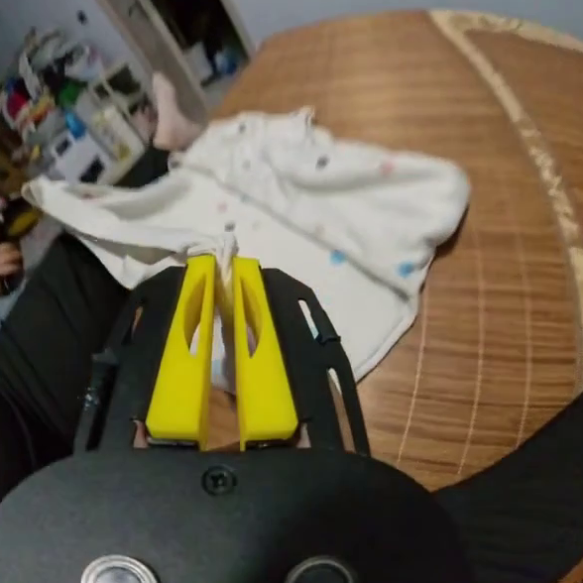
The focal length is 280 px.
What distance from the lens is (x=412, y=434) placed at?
27.9cm

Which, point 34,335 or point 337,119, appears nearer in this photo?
point 34,335

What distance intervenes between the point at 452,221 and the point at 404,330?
15.6 centimetres

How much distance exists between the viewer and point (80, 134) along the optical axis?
1782 mm

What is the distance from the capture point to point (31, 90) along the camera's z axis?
1415 mm

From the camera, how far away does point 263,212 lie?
47.9 cm

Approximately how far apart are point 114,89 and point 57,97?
1.974 feet

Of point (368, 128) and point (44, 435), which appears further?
point (368, 128)

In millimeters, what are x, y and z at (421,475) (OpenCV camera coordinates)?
(150, 196, 255)

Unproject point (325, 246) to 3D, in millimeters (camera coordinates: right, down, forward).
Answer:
(52, -66, 411)

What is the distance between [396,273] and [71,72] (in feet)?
9.569

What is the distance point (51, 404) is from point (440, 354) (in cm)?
53.3

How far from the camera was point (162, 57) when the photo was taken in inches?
54.01

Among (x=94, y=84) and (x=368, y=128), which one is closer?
(x=368, y=128)

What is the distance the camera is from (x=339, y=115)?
21.73 inches

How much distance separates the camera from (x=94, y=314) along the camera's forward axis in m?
0.384

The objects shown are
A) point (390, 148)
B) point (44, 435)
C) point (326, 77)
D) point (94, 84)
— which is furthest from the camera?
point (94, 84)

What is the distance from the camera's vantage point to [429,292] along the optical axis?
1.121ft

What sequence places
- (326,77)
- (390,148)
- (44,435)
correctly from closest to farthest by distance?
(44,435), (390,148), (326,77)

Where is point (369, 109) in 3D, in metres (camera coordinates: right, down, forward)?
(0.190, -0.390, 0.533)

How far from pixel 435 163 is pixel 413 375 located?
283 mm

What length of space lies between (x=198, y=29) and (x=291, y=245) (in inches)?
138.41

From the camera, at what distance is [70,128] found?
1688 mm
